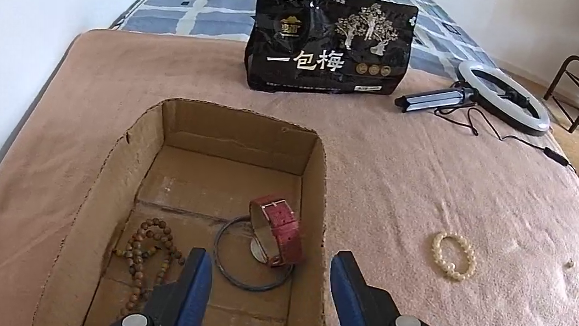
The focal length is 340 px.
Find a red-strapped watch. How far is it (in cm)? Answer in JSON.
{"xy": [274, 224], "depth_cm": 24.4}
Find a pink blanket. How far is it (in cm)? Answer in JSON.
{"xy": [403, 179], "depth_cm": 38.3}
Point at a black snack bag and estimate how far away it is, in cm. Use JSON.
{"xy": [315, 37], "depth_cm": 42.2}
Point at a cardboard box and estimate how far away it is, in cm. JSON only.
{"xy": [192, 164], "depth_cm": 34.0}
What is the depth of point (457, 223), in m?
0.351
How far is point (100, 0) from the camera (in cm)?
52.5
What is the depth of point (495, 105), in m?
0.537
